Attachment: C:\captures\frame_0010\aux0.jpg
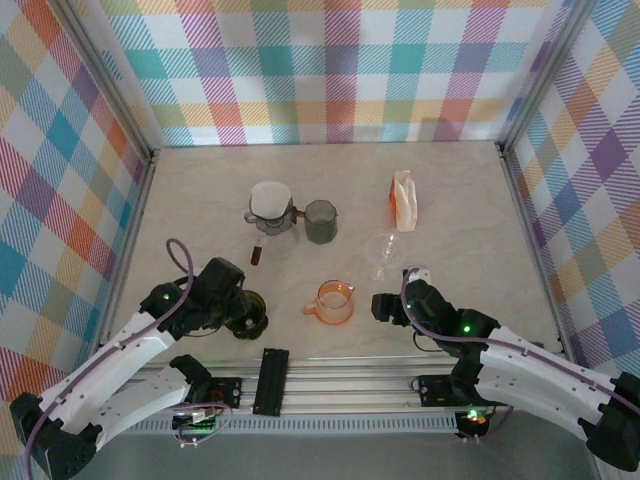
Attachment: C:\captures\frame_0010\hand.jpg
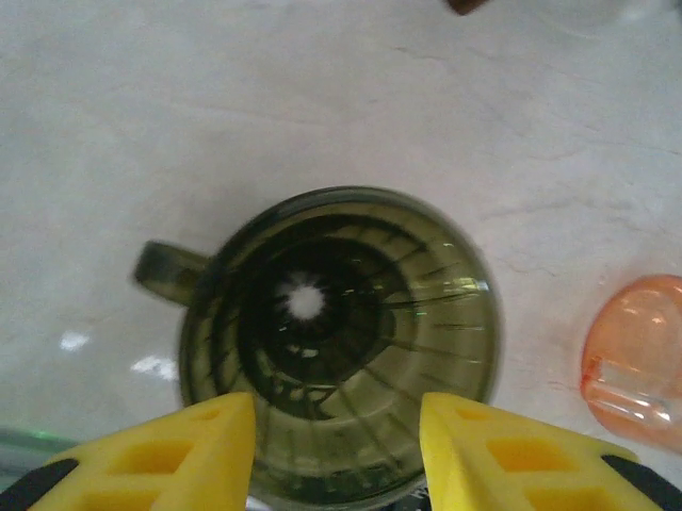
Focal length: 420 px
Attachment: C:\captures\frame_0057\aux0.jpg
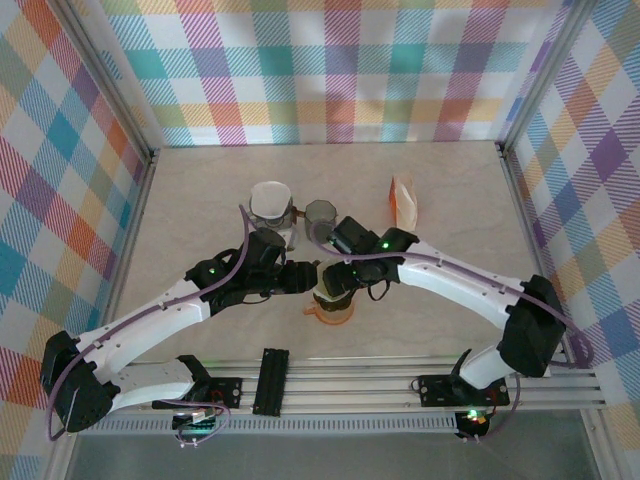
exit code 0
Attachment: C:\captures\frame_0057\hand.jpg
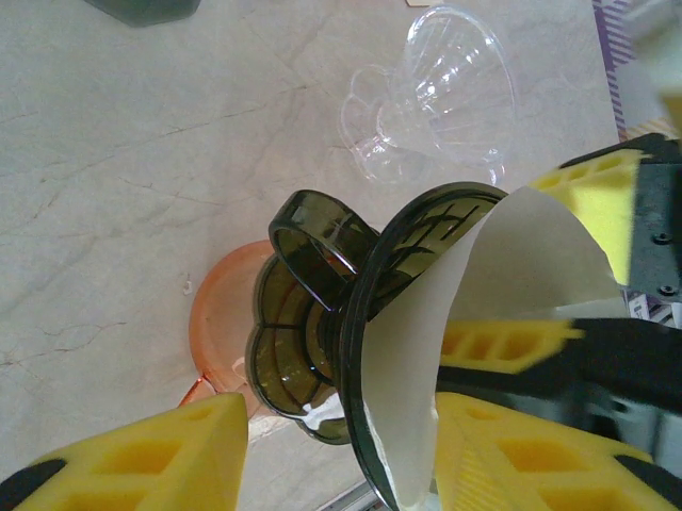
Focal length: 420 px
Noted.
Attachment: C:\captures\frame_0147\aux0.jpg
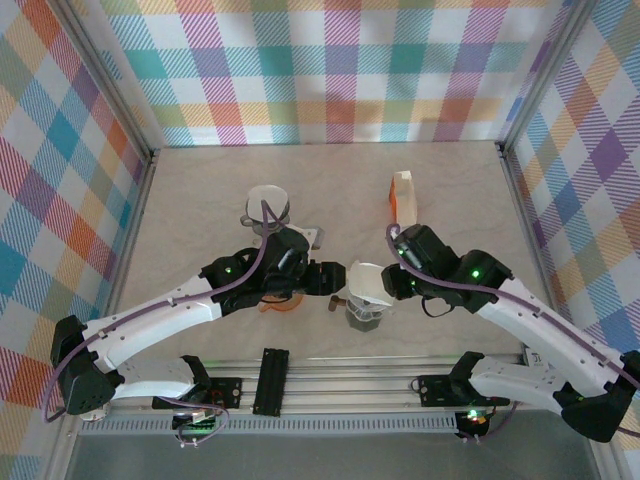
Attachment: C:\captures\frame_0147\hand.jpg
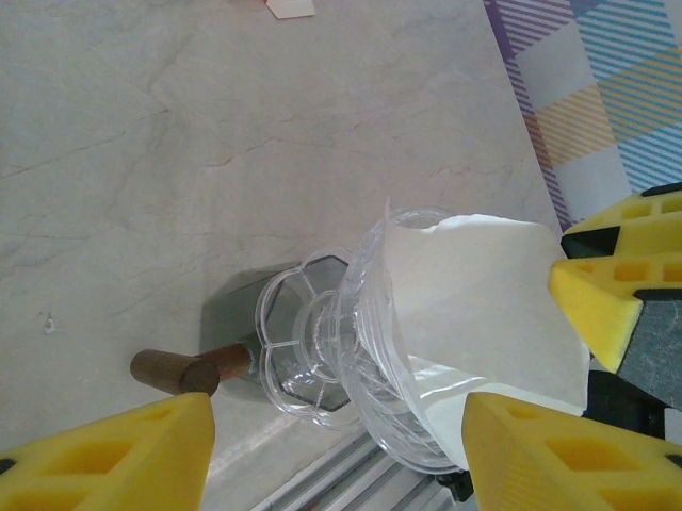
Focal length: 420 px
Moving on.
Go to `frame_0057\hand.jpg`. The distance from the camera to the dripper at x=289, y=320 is 172 millimeters.
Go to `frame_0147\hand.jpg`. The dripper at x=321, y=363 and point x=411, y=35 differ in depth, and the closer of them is the dripper at x=321, y=363.
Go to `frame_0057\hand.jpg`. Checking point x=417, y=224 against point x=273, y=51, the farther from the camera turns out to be point x=273, y=51.
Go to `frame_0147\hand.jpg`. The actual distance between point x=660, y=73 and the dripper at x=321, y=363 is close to 570 millimeters.
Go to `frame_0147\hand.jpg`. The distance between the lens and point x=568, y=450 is 70 millimeters.
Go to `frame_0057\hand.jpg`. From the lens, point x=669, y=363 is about 80 millimeters away.
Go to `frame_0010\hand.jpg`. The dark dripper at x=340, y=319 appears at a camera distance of 204 millimeters.
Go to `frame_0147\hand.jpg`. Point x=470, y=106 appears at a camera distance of 508 millimeters.
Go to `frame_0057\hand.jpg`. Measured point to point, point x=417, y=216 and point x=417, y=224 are 4 millimeters apart.
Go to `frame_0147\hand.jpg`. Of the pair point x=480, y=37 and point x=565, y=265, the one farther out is point x=480, y=37.
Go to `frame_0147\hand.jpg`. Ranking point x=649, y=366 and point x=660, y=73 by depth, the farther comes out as point x=660, y=73.
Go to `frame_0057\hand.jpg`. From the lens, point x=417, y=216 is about 114 millimeters away.
